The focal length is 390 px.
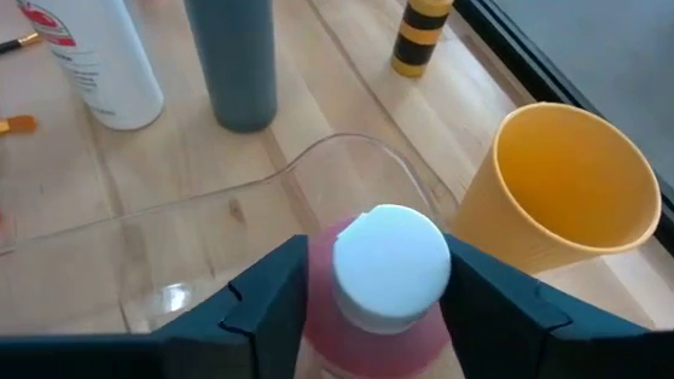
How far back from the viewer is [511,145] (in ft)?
0.70

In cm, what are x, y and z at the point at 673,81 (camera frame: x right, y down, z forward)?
(146.8, -47.1, 165.9)

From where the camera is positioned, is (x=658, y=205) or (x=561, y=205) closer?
(x=658, y=205)

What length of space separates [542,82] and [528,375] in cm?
33.4

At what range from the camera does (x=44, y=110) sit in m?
0.29

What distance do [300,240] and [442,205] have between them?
0.21 m

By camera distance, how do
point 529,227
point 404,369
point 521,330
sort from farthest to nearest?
point 529,227, point 404,369, point 521,330

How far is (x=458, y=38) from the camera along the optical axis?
14.84 inches

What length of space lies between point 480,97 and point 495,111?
1.9cm

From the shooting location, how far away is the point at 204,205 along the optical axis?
27.0 centimetres

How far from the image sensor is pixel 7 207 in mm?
256

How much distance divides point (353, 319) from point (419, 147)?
0.801 feet

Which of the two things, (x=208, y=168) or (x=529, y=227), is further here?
(x=208, y=168)

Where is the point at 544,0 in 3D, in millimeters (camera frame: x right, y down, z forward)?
(996, -907, 1838)

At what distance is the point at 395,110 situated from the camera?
326 mm

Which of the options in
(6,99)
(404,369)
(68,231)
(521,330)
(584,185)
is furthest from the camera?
(6,99)

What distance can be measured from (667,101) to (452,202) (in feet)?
6.17

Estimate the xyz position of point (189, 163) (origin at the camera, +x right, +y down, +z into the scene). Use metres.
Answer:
(-0.107, -0.019, 0.284)

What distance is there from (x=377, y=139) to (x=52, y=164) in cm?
23.5

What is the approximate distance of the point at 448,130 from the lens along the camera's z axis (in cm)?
32.2

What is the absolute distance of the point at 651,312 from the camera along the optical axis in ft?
0.87

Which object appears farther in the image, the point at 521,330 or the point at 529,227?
the point at 529,227

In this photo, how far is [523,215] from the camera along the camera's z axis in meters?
0.17
